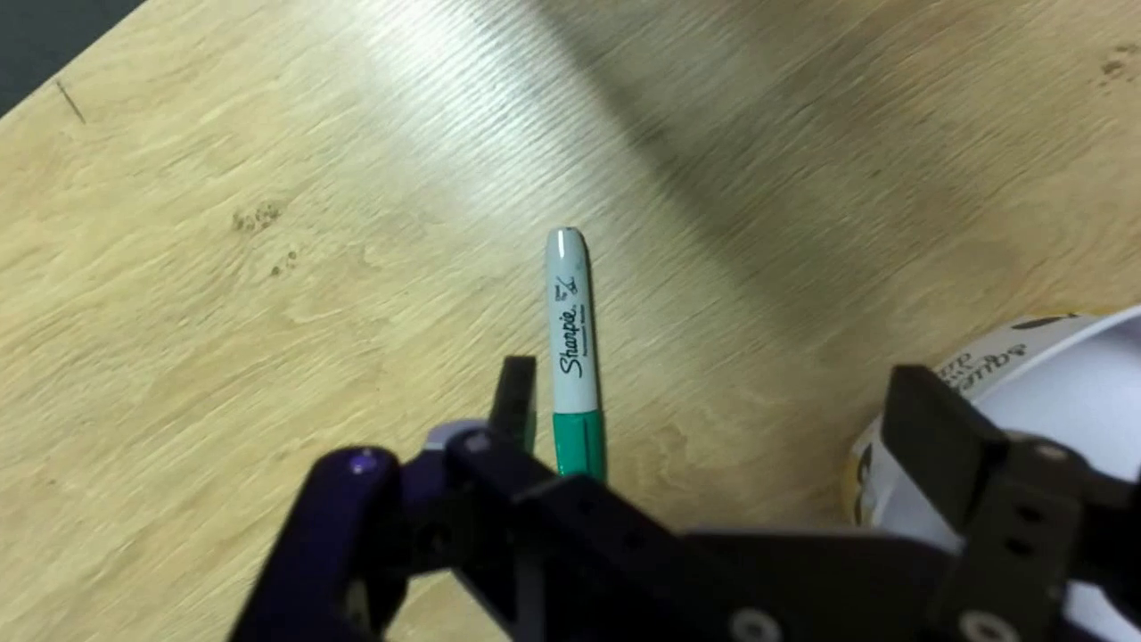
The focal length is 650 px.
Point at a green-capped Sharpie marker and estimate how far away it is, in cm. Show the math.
Position in the image: (570, 331)
Edges: (550, 356), (597, 353)
Apparent size = √((597 − 550)² + (356 − 353)²) = 47 px
Actual size ≈ 2.3 cm
Depth = focal length × actual size / apparent size = 650 × 2.3 / 47 = 31.8 cm
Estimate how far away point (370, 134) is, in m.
0.32
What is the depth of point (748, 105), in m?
0.31
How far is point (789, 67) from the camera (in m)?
0.30
